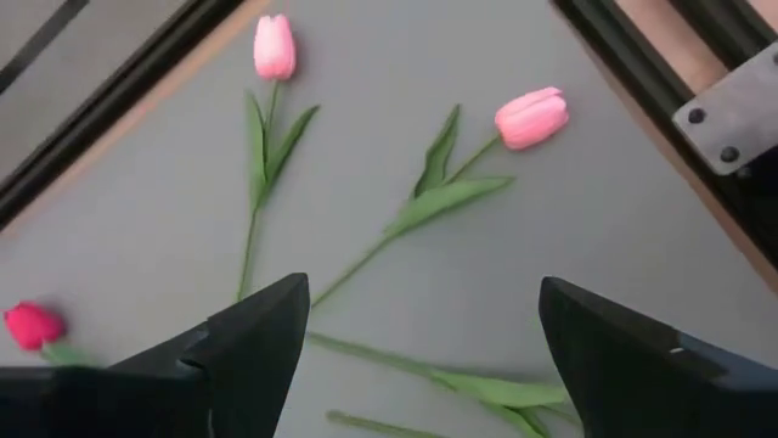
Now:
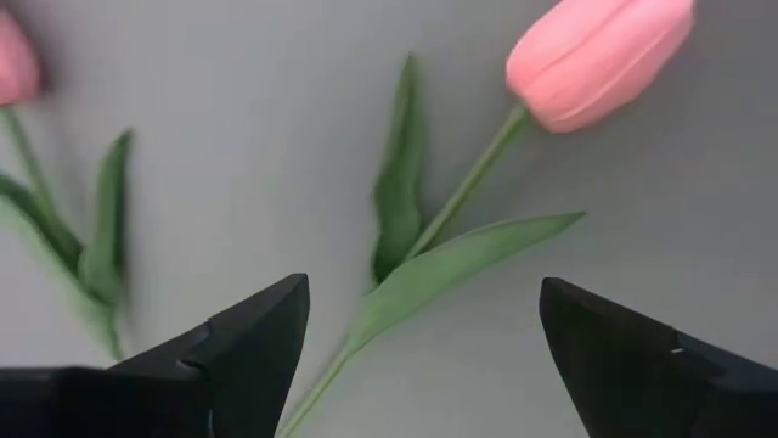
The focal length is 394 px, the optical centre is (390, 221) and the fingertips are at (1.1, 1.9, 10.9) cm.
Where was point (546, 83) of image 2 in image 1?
[507, 120]
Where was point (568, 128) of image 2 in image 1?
[513, 145]
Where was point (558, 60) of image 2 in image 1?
[513, 113]
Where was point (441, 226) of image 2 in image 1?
[452, 179]
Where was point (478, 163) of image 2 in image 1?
[475, 154]
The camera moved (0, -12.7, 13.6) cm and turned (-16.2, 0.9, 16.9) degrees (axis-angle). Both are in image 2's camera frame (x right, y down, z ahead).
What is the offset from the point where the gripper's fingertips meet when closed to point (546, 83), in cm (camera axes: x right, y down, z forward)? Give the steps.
Match in image 1: (507, 120)
Lens distortion: small
Corrected for the turn = (507, 120) rotated by (16.2, -0.9, -16.9) degrees = (459, -44)
Shift in y = -44 - 83 = -127 px
Pixels from centre = -44 - 221 = -265 px
Depth = (focal length × move down - pixels from centre × move ahead) / shift = (394 × (-12.7) - (-265) × 13.6) / (-127) = (-5003.8 - (-3604)) / (-127) = -1399.8 / (-127) = 11.0 cm
Right of the camera = (x - centre x) × depth / focal length = (546 - 390) × 11.0 / 394 = 4.4 cm
Down from the camera = (y - centre y) × depth / focal length = (83 - 221) × 11.0 / 394 = -3.9 cm
From the fingertips = (right, down, depth) - fingertips = (4.4, -3.9, 11.0) - (1.1, 1.9, 10.9) = (3.3, -5.8, 0.1) cm
Between the fingers? no
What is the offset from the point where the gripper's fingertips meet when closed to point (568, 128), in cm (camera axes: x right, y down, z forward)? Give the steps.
Match in image 1: (513, 145)
Lens distortion: small
Corrected for the turn = (513, 145) rotated by (16.2, -0.9, -16.9) degrees = (472, -16)
Shift in y = -16 - 128 = -144 px
Pixels from centre = -16 - 221 = -237 px
Depth = (focal length × move down - pixels from centre × move ahead) / shift = (394 × (-12.7) - (-237) × 13.6) / (-144) = (-5003.8 - (-3223.2)) / (-144) = -1780.6 / (-144) = 12.4 cm
Right of the camera = (x - centre x) × depth / focal length = (568 - 390) × 12.4 / 394 = 5.6 cm
Down from the camera = (y - centre y) × depth / focal length = (128 - 221) × 12.4 / 394 = -2.9 cm
From the fingertips = (right, down, depth) - fingertips = (5.6, -2.9, 12.4) - (1.1, 1.9, 10.9) = (4.5, -4.8, 1.5) cm
Between the fingers? no
